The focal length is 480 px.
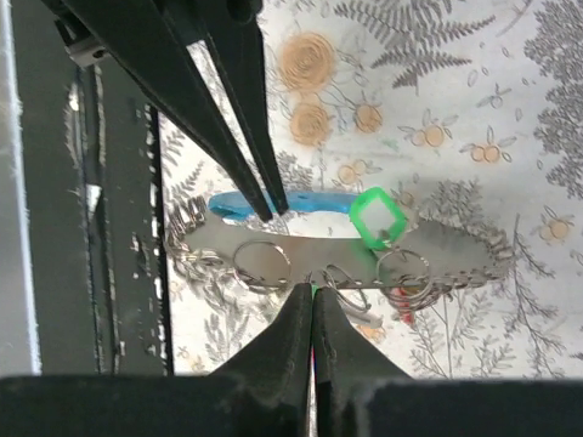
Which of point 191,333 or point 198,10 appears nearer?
point 198,10

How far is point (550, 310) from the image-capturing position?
0.921 ft

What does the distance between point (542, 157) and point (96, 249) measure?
32.6cm

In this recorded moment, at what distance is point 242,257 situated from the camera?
0.576ft

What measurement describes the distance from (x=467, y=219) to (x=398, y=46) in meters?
0.118

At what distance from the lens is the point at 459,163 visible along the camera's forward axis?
0.965 feet

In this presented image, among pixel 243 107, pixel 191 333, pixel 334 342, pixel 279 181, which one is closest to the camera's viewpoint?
pixel 334 342

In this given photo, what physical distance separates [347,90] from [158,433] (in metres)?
0.303

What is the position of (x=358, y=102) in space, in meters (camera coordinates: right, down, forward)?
(0.044, -0.076, 0.313)

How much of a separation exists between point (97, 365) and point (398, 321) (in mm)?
245

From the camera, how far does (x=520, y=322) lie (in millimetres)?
287

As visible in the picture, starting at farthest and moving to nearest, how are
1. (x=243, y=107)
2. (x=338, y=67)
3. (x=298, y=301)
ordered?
1. (x=338, y=67)
2. (x=243, y=107)
3. (x=298, y=301)

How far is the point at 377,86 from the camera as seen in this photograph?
0.308 meters

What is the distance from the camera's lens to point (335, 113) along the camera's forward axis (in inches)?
12.51

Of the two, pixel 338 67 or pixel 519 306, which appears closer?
pixel 519 306

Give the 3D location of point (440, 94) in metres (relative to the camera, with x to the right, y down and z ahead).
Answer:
(0.093, -0.078, 0.296)

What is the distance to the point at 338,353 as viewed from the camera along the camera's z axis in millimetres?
88

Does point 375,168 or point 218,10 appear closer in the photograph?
point 218,10

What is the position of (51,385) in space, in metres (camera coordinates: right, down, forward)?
(-0.017, 0.012, 0.035)

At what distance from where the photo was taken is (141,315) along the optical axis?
372 millimetres

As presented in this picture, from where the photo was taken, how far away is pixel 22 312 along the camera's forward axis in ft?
1.334

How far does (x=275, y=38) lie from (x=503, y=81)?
152mm

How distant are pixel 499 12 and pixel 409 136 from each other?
0.090 meters
